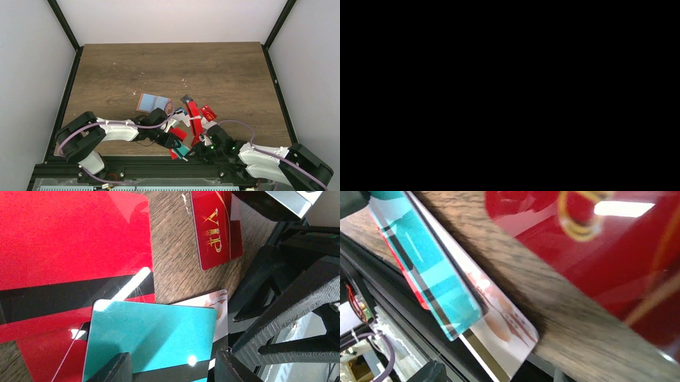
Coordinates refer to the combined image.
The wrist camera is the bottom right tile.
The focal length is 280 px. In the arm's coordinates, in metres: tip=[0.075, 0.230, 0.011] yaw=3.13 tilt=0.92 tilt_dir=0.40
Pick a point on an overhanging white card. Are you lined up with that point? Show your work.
Overhanging white card: pixel (500, 335)
Going straight down, the gripper lands at: (504, 374)
Error right in the image ≈ -0.003 m
Error up in the image ≈ 0.019 m
Image right, in the arm's axes = (cos(yaw), sin(yaw)) = (cos(3.13), sin(3.13)) = (-1.000, 0.012)
Image up, in the arm's axes = (-sin(yaw), cos(yaw)) = (-0.012, -1.000)
Move = error right × image right + error up × image up = -0.003 × (-1.000, 0.012) + 0.019 × (-0.012, -1.000) = (0.003, -0.019) m
Goal = tip + move = (0.075, 0.230) + (0.003, -0.019) = (0.078, 0.211) m
Length of the move = √(0.003² + (-0.019)²) = 0.019 m
Lined up (within 0.02 m)? 0.019 < 0.02, so yes
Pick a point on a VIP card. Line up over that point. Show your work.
VIP card: pixel (606, 196)
Going straight down, the gripper lands at: (504, 374)
Error right in the image ≈ 0.017 m
Error up in the image ≈ 0.072 m
Image right, in the arm's axes = (cos(yaw), sin(yaw)) = (cos(3.13), sin(3.13)) = (-1.000, 0.012)
Image up, in the arm's axes = (-sin(yaw), cos(yaw)) = (-0.012, -1.000)
Move = error right × image right + error up × image up = 0.017 × (-1.000, 0.012) + 0.072 × (-0.012, -1.000) = (-0.018, -0.072) m
Goal = tip + move = (0.075, 0.230) + (-0.018, -0.072) = (0.057, 0.158) m
Length of the move = √((-0.018)² + (-0.072)²) = 0.074 m
Lined up to begin with (within 0.02 m)? 0.074 ≥ 0.02, so no
